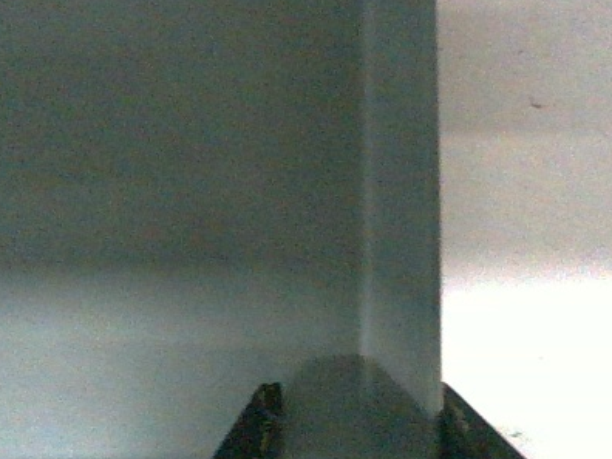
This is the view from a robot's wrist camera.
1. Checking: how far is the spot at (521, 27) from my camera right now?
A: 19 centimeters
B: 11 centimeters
B
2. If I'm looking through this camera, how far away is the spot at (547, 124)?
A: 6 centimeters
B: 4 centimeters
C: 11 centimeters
C
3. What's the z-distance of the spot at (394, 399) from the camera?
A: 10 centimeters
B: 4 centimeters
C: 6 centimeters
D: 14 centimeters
A
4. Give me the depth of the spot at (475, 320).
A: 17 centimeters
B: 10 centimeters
B
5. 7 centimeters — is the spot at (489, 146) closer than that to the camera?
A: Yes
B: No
B
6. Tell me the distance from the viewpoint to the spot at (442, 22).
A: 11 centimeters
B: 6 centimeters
A
